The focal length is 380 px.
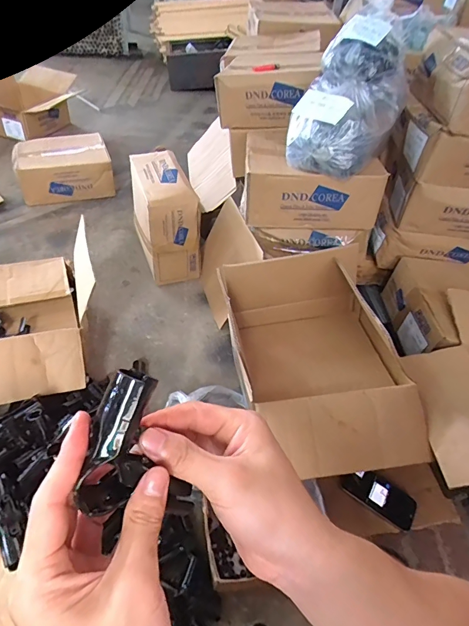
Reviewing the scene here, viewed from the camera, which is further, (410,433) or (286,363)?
(286,363)

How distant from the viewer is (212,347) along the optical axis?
100.1 cm

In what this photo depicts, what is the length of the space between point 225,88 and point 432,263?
75.0 centimetres

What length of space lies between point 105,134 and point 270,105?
4.863 feet

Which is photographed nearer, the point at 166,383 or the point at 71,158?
the point at 166,383

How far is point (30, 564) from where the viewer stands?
0.194 metres

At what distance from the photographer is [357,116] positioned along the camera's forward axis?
2.601 ft

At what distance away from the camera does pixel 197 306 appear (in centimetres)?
112.4

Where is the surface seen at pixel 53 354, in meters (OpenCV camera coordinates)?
(-0.388, 0.090, 0.815)

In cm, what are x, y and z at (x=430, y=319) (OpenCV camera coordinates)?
(43.8, 1.5, 84.3)

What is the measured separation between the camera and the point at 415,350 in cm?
87.0

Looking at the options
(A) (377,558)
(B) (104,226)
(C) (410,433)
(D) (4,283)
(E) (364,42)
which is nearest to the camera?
(A) (377,558)

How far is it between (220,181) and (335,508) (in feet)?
3.401

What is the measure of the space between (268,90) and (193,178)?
0.531 meters

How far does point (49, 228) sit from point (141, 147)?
3.361ft

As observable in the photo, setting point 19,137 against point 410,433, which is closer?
point 410,433

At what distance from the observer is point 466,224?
915 mm

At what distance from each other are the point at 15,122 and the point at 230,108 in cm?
127.0

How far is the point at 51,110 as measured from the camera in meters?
1.871

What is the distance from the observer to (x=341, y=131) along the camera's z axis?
78.9cm

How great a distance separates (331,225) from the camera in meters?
0.942

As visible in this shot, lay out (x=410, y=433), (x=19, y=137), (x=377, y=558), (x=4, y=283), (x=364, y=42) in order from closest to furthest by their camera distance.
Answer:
(x=377, y=558)
(x=410, y=433)
(x=364, y=42)
(x=4, y=283)
(x=19, y=137)

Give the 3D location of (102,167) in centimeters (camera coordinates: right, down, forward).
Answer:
(-50.5, -55.8, 143.4)
